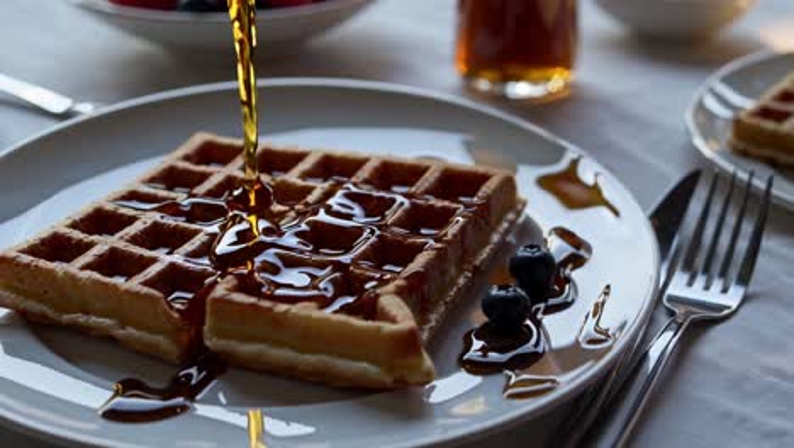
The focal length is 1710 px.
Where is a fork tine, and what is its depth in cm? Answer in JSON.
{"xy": [755, 238], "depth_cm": 49.8}
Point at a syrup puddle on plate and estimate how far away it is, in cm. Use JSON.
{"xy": [575, 189], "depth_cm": 52.2}
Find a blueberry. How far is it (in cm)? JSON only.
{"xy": [533, 270], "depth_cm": 46.7}
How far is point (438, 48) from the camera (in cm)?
67.9
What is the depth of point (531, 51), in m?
0.616
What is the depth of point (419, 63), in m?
0.662
